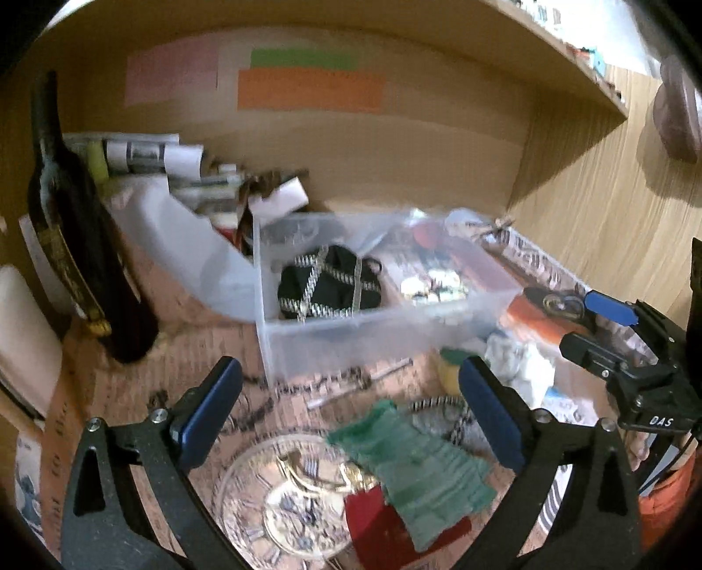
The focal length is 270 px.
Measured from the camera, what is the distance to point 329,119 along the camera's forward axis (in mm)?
330

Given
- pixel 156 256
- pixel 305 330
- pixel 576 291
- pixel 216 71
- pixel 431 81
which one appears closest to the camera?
pixel 305 330

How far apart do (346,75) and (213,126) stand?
0.644 ft

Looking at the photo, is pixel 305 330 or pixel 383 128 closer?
pixel 305 330

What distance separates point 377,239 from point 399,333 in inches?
7.30

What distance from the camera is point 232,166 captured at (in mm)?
299

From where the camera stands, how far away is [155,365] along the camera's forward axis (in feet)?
0.657

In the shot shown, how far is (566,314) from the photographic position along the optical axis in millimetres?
330

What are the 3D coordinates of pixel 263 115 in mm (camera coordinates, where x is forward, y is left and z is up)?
(302, 119, 228)

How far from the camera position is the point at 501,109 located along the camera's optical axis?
359 millimetres

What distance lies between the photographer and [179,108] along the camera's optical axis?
252 mm

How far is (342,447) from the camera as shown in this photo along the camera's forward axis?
15.7cm

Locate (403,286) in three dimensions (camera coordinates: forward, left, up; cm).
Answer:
(31.8, -6.3, -0.4)

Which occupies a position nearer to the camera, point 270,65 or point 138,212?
point 138,212

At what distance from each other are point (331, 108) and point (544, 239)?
438 mm

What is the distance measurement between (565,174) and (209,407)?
0.554 m

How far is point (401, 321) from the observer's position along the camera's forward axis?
20.2 cm

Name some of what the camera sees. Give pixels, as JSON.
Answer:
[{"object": "clear bin", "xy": [351, 342]}]
